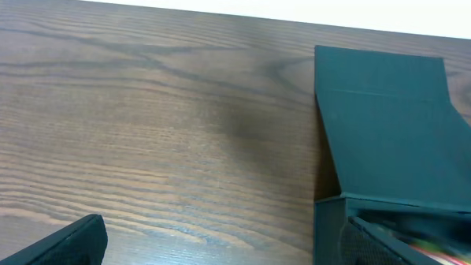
| forward TCP travel left to the box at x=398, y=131 (centimetres) | 23 |
